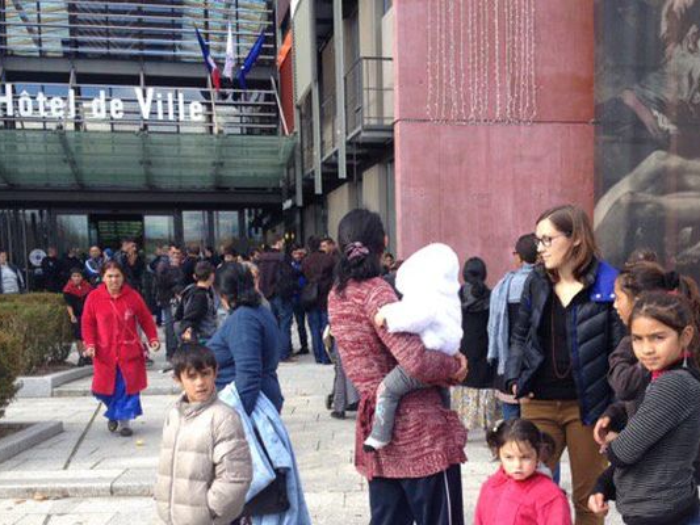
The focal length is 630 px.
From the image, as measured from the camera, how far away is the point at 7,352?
5.95 metres

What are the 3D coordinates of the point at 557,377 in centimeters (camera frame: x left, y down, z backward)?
(-104, 57, -312)

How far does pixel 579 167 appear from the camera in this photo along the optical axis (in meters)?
11.6

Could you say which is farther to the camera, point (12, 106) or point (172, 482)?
point (12, 106)

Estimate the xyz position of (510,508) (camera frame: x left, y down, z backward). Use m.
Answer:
(-0.65, 1.00, -2.55)

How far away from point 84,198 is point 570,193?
583 inches

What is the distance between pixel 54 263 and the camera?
15805 millimetres

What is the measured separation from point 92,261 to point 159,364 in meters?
3.38

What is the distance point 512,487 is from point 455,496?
0.84 feet

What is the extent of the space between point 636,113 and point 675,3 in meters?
2.26

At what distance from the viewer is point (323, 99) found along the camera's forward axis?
18369 mm

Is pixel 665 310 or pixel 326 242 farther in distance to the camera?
pixel 326 242

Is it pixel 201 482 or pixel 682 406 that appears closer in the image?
pixel 682 406

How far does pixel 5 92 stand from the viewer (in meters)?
19.4

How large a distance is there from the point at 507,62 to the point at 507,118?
3.31ft

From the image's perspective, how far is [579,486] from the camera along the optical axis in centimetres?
312

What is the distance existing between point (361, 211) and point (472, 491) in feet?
9.34

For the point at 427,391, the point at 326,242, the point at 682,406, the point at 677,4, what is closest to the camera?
the point at 682,406

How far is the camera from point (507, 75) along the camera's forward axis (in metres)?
11.3

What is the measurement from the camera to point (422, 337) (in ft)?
8.08

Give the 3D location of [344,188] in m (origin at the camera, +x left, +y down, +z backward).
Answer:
(0.14, -2.00, -16.89)

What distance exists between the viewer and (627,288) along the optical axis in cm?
279

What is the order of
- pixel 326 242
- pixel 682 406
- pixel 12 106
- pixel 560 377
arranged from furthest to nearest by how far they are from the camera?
1. pixel 12 106
2. pixel 326 242
3. pixel 560 377
4. pixel 682 406
